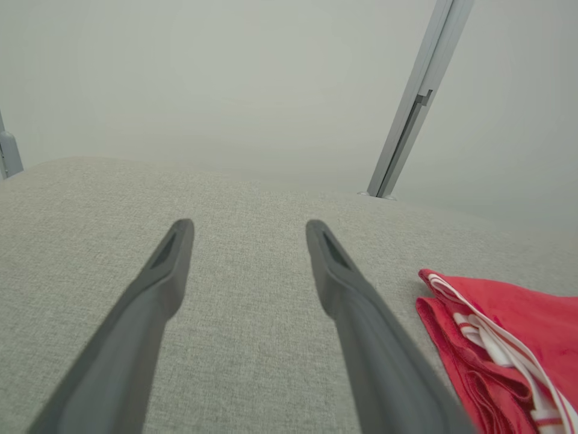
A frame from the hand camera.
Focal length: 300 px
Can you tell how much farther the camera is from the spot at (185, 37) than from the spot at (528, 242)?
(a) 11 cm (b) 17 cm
b
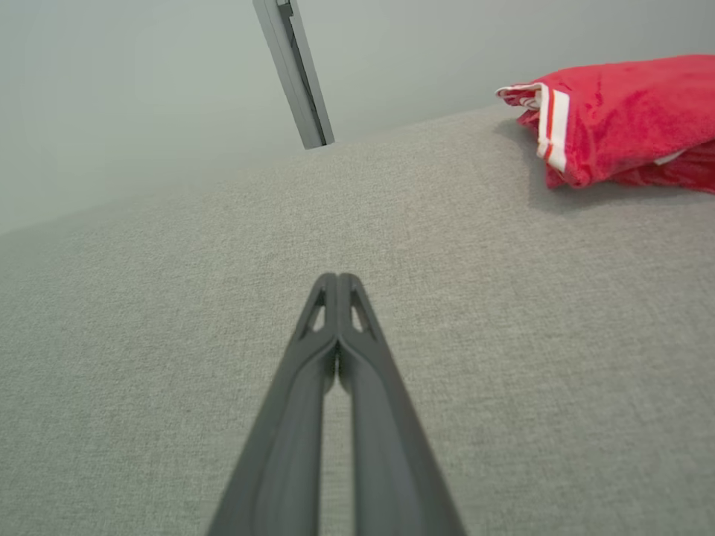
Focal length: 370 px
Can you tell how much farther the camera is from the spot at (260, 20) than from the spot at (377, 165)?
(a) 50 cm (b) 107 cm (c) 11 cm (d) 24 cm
d
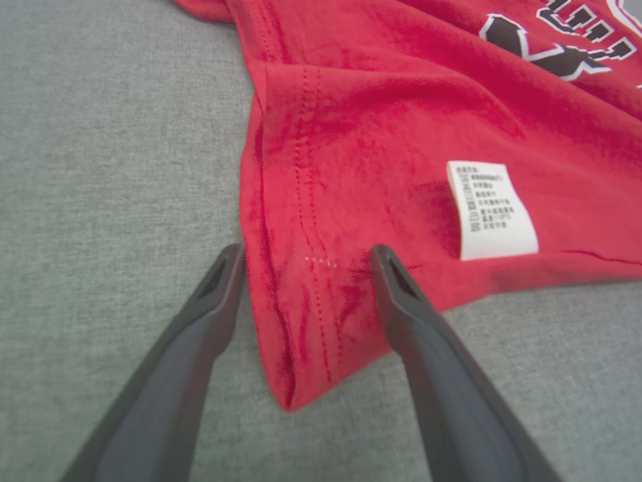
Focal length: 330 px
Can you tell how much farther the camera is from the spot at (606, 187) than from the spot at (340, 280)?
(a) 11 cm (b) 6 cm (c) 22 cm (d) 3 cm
d
